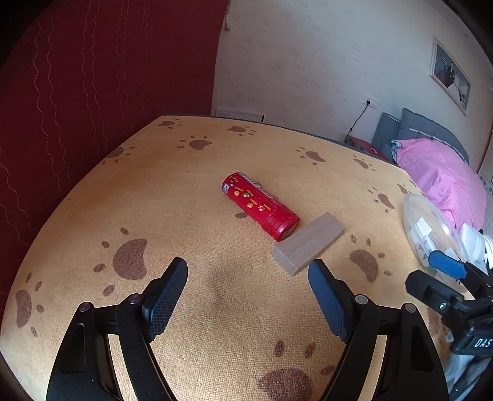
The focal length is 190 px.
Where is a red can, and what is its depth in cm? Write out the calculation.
Position in the image: (260, 205)
Edges: (250, 216), (269, 193)
Span in pixels = √((269 - 250)² + (216 - 193)²) = 30 px
Real span ≈ 3.1 cm
Distance = focal length · real span / span in pixels = 190 · 3.1 / 30 = 19.6 cm
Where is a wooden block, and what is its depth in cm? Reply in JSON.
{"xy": [310, 243], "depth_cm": 17.2}
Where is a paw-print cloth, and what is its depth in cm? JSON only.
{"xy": [185, 191], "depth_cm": 21.8}
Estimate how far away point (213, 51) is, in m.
0.960
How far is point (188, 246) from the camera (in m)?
0.165
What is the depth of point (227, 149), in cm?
31.2
